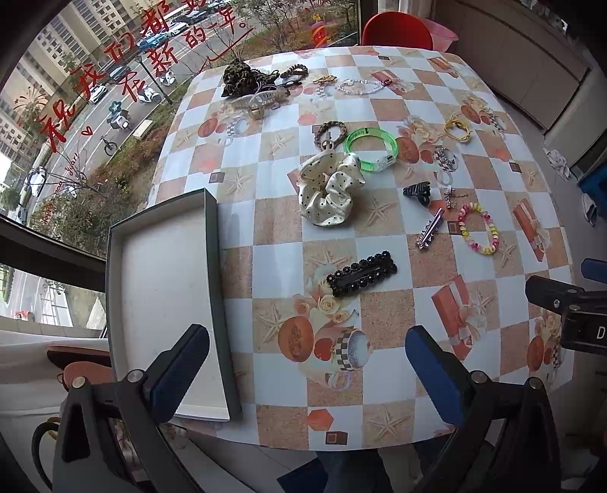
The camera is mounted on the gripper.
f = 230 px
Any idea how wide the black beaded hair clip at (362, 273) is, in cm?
Around 3.1 centimetres, I'd say.
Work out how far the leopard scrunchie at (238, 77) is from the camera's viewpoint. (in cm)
Around 35.9 centimetres.
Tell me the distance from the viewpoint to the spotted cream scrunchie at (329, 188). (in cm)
The depth is 26.8 centimetres.
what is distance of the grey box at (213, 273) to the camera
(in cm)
The camera is 26.7 centimetres from the grey box at (213, 273).
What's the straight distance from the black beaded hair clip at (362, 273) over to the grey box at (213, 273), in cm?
That's roughly 17.7 centimetres.
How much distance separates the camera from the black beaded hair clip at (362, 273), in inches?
I'd estimate 10.4 inches.
